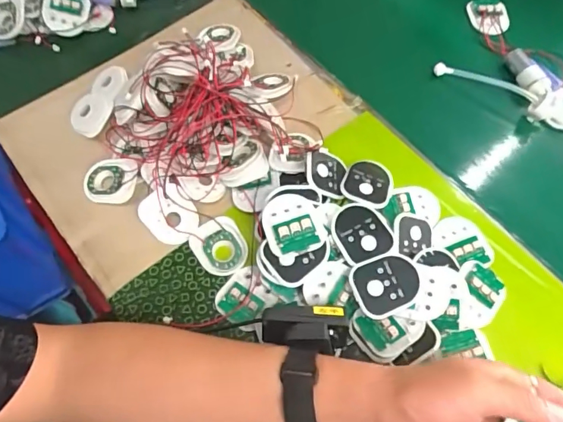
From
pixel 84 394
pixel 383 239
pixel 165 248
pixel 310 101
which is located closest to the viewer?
pixel 84 394

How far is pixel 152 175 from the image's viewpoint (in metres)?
0.456

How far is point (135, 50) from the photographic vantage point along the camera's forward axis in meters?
0.559

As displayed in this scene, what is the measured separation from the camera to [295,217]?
0.402 meters

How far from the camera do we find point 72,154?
493 millimetres

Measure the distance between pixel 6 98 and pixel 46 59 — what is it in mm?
72

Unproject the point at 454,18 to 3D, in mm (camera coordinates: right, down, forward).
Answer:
(357, -398, 939)

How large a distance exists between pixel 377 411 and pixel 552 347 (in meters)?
0.206

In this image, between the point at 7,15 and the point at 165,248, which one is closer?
the point at 165,248

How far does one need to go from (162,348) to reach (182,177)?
0.557 feet

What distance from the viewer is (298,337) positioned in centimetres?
35.0

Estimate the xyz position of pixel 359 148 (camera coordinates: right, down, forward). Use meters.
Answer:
(0.086, -0.070, 0.504)

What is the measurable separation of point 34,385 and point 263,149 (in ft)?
0.972

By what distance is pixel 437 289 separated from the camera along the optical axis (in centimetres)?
39.5

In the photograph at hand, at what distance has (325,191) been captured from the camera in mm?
448

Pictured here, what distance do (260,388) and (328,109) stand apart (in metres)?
0.325

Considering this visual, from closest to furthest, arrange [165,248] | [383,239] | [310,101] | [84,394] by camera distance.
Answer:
[84,394] < [383,239] < [165,248] < [310,101]

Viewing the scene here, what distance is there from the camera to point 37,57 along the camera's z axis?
0.571m

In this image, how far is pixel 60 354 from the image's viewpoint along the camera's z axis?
13.47 inches

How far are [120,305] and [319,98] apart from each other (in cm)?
31.3

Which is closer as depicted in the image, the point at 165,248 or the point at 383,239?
the point at 383,239

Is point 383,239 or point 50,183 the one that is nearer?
point 383,239

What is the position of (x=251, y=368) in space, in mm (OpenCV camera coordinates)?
(-23, 117, 336)
